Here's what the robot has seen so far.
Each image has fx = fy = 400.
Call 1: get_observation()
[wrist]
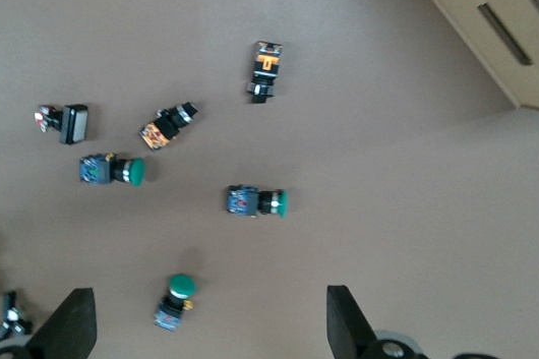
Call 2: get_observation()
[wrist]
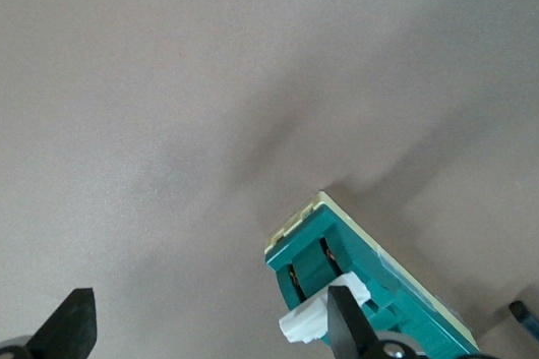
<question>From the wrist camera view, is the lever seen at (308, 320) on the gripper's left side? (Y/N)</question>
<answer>N</answer>
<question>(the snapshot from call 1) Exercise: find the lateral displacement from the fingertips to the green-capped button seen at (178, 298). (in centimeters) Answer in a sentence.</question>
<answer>It comes to 6.9 cm to the left.</answer>
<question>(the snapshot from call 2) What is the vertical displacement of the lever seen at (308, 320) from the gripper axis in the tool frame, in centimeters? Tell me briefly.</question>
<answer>Should be 1.1 cm down.</answer>
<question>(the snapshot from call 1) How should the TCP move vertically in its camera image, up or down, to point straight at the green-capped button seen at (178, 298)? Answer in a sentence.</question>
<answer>Shift down.</answer>
